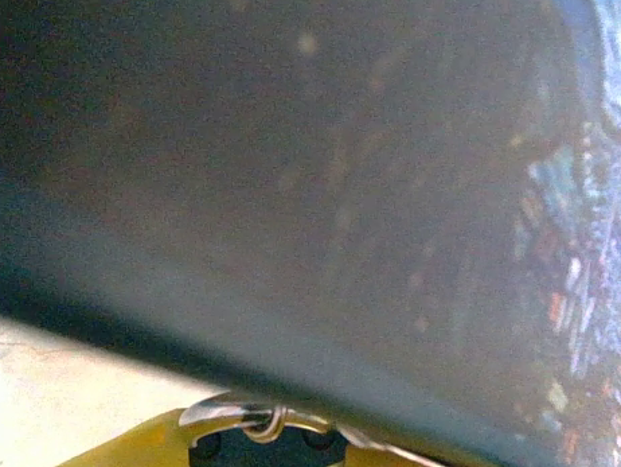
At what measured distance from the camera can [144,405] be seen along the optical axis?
0.496 ft

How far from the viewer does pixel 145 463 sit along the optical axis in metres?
0.070

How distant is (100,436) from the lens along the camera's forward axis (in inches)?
5.54

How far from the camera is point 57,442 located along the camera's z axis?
0.130 m

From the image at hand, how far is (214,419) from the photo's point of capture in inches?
3.30

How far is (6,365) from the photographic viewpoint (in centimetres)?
11.3

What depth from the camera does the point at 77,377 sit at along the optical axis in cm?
12.9

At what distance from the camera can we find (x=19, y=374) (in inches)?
4.57
